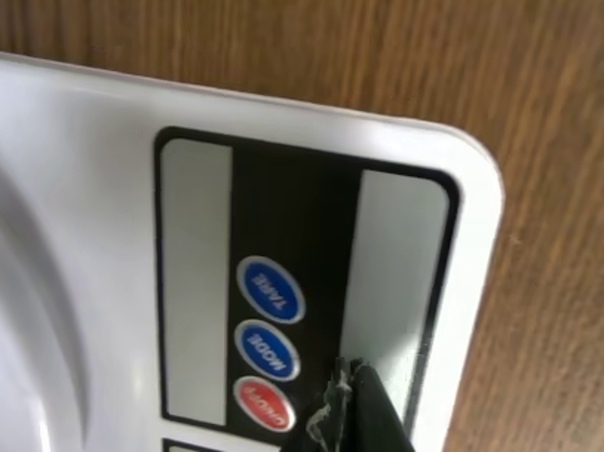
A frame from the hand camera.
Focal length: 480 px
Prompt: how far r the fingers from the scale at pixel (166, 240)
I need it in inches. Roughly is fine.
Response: 2 in from the fingertips.

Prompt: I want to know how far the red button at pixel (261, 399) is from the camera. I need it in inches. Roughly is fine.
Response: It's roughly 4 in from the lens.

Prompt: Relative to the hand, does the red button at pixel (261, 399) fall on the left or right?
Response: The red button at pixel (261, 399)? left.

